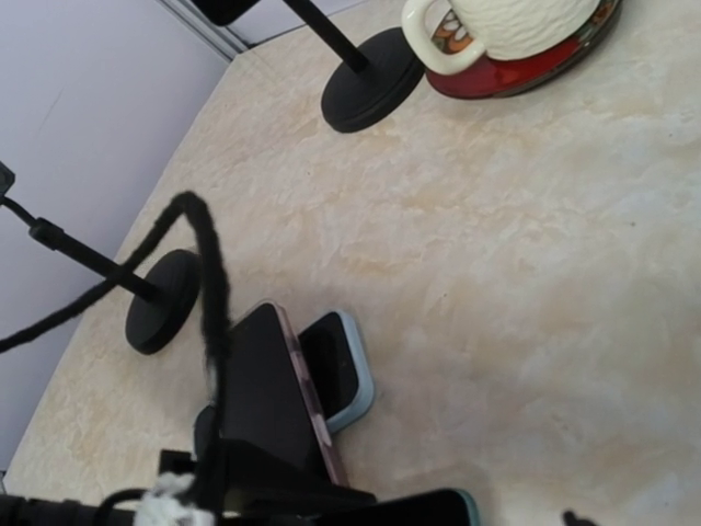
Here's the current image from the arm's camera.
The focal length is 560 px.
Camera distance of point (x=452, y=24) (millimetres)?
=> I'd estimate 423 millimetres.
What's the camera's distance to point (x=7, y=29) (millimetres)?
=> Close to 656 millimetres.
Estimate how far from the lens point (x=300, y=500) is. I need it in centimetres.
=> Roughly 23.4 centimetres.
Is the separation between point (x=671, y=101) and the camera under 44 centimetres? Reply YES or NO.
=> YES
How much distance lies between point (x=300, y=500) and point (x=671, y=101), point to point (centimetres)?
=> It's about 27.4 centimetres.
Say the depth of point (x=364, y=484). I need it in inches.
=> Depth: 11.1 inches.
